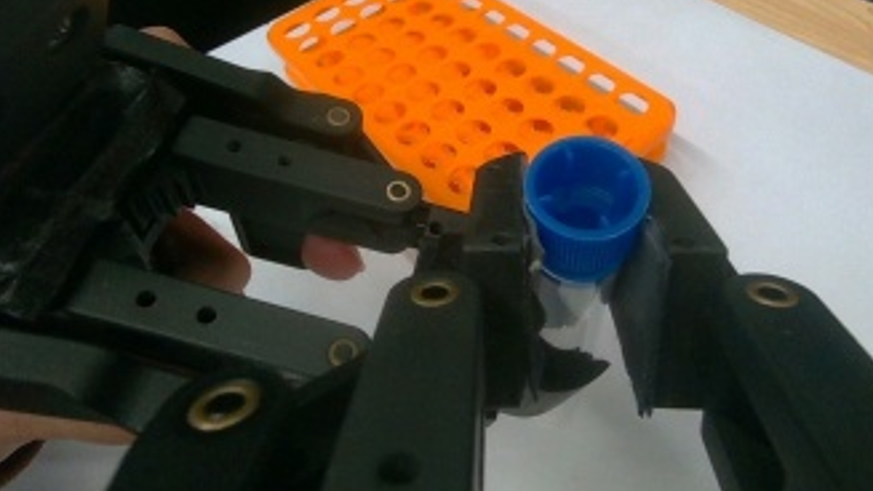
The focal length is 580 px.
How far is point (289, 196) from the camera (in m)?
0.114
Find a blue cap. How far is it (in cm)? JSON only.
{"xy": [591, 204], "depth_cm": 8.9}
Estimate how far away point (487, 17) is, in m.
0.366
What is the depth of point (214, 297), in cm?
9.7
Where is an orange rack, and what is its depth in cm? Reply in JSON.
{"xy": [481, 94], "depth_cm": 31.8}
